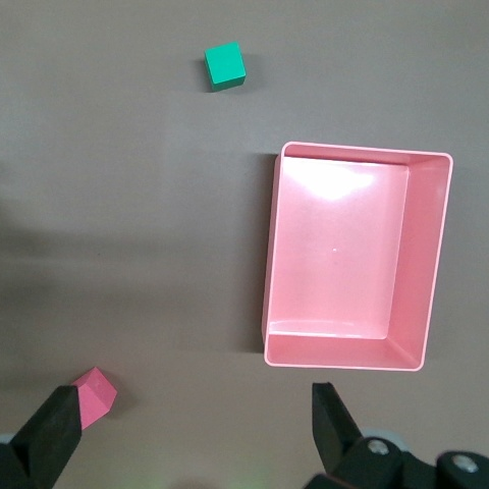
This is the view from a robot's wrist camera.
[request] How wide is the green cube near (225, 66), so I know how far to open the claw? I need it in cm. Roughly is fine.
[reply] 5 centimetres
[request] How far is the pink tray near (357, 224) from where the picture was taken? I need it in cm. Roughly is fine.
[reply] 65 centimetres
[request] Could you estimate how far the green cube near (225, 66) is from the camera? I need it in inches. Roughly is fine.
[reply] 22 inches
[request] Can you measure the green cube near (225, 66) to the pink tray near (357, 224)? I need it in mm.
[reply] 323 millimetres
